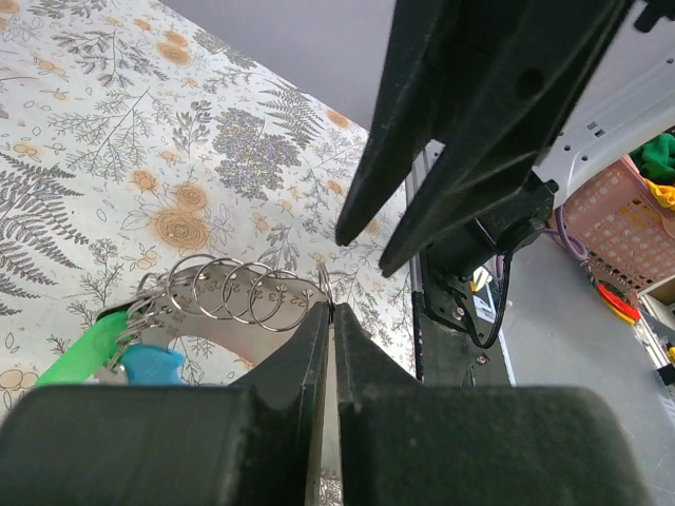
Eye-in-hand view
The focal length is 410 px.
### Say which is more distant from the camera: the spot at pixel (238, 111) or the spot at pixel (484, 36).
the spot at pixel (238, 111)

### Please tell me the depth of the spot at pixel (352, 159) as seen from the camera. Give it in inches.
~22 inches

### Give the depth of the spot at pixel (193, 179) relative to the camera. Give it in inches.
~15 inches

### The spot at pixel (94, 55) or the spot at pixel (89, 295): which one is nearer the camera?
the spot at pixel (89, 295)

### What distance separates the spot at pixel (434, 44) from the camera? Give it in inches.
~6 inches

